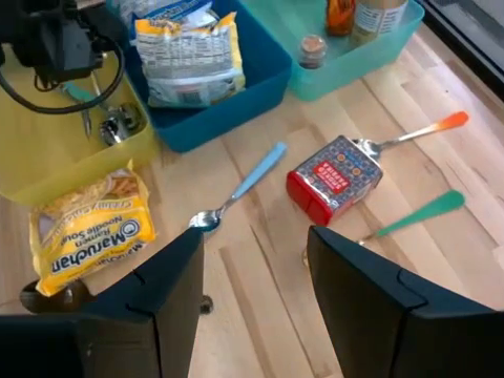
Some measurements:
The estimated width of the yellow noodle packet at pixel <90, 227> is 135 mm.
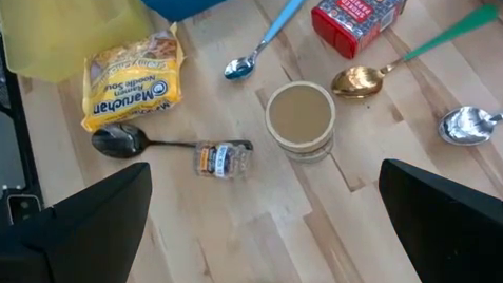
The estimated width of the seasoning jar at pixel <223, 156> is 39 mm.
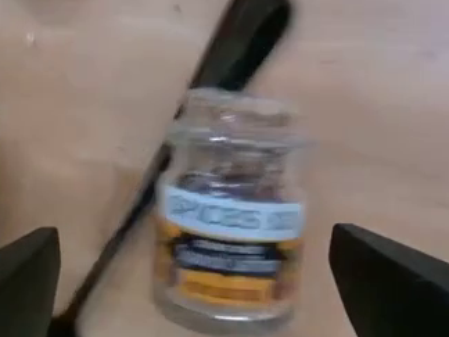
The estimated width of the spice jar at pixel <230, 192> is 37 mm.
